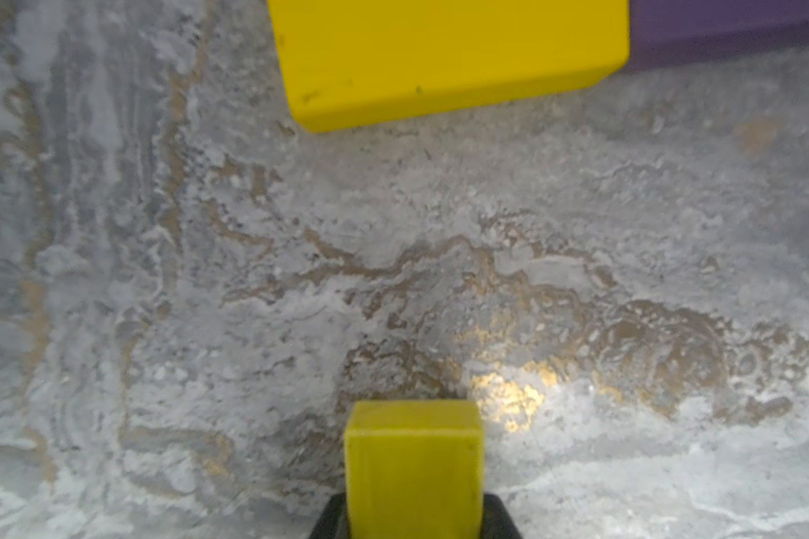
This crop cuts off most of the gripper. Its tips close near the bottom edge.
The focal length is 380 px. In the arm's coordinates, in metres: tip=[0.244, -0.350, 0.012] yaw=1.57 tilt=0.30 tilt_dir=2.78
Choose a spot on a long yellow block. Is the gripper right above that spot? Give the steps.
Long yellow block: pixel (414, 452)
Spot straight below the gripper: (417, 518)
Gap right in the image ≈ -0.002 m
Gap up in the image ≈ 0.026 m
Image right, in the arm's axes = (cos(yaw), sin(yaw)) = (cos(1.57), sin(1.57)) = (0.001, 1.000)
Image up, in the arm's axes = (-sin(yaw), cos(yaw)) = (-1.000, 0.001)
Move = gap right * image right + gap up * image up = -0.002 * (0.001, 1.000) + 0.026 * (-1.000, 0.001) = (-0.026, -0.002) m
Goal = tip + move = (0.244, -0.350) + (-0.026, -0.002) = (0.218, -0.352) m
Length of the move = sqrt((-0.026)^2 + (-0.002)^2) = 0.026 m
Lined up (within 0.02 m)? 0.026 >= 0.02, so no
